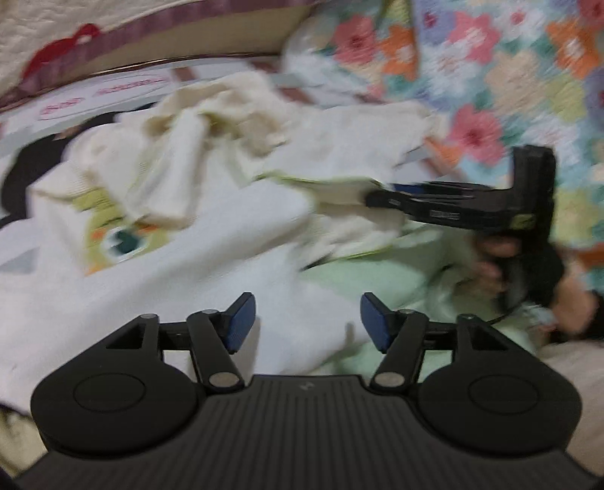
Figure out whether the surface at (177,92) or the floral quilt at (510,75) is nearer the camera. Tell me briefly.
The surface at (177,92), it seems.

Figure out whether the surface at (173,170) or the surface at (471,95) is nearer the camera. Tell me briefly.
The surface at (173,170), it seems.

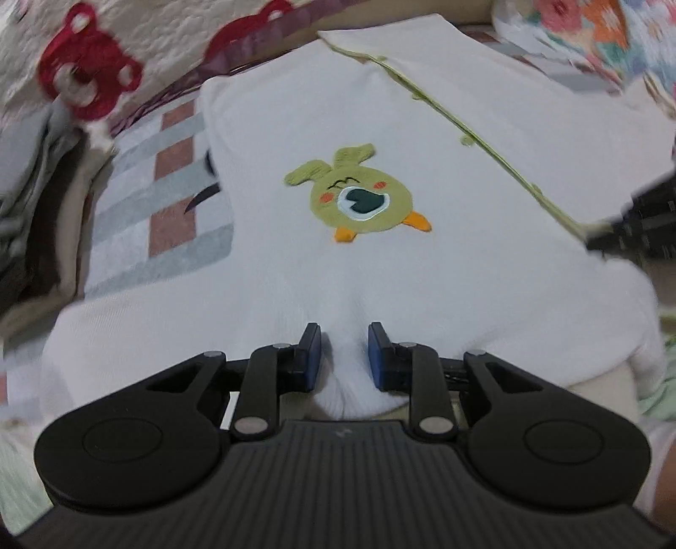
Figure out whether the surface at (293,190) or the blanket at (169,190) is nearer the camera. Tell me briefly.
The surface at (293,190), it seems.

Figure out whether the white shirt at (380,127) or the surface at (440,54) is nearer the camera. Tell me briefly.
The white shirt at (380,127), it seems.

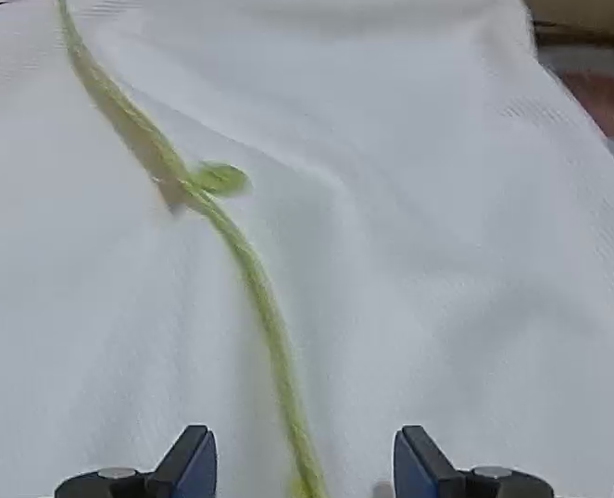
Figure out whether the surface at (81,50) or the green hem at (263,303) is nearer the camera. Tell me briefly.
The green hem at (263,303), it seems.

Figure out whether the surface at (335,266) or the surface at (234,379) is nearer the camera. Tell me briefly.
The surface at (234,379), it seems.

